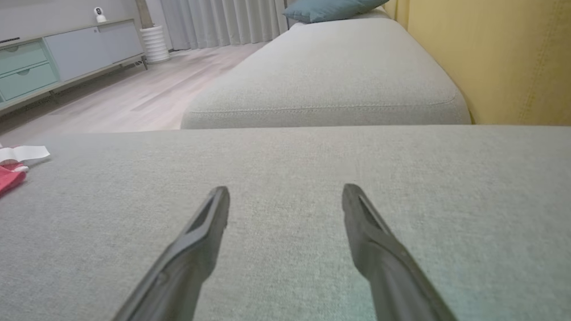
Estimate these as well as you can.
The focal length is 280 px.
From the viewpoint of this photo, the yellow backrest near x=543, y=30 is 0.344 meters away.
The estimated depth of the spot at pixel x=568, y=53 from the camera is 0.334 meters.
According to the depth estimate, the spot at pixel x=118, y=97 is 2.103 meters from the camera.
